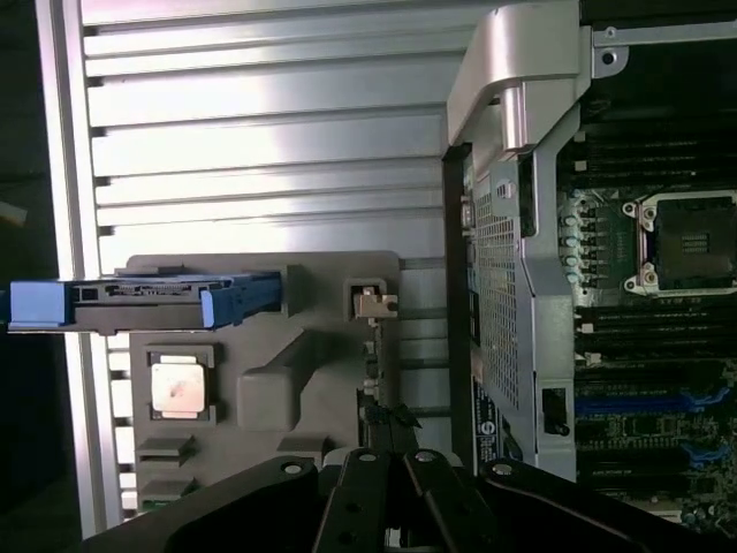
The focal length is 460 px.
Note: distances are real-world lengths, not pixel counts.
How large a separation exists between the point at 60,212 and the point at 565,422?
1.310ft

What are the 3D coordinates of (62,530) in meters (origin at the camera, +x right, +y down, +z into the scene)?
(-0.858, 0.700, 1.261)

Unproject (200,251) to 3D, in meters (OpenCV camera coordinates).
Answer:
(-0.135, -0.024, 0.366)

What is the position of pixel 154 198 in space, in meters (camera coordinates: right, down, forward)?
(-0.173, -0.067, 0.366)

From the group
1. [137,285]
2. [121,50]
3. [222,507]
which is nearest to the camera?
[222,507]

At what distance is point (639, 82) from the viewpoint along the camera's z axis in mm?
247

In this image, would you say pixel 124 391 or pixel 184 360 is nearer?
pixel 184 360

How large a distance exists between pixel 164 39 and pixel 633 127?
366 mm

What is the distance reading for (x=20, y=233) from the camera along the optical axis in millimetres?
1233

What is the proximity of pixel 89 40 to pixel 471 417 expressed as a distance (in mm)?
427

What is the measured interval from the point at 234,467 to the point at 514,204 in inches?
11.93

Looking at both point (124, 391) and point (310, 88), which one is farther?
point (124, 391)

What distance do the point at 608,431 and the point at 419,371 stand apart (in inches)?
5.82

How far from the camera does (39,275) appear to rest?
1241 mm

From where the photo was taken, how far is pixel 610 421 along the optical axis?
1.108 ft

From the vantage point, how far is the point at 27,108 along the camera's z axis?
3.746 ft

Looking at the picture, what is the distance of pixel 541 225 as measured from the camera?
200 mm

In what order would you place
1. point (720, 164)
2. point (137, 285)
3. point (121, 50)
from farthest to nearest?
point (121, 50) > point (720, 164) > point (137, 285)

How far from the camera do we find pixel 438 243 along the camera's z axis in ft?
1.162

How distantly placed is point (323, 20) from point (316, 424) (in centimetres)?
31.7

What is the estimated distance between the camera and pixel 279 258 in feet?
1.169

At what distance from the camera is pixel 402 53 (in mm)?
346

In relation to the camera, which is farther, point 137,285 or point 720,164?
point 720,164
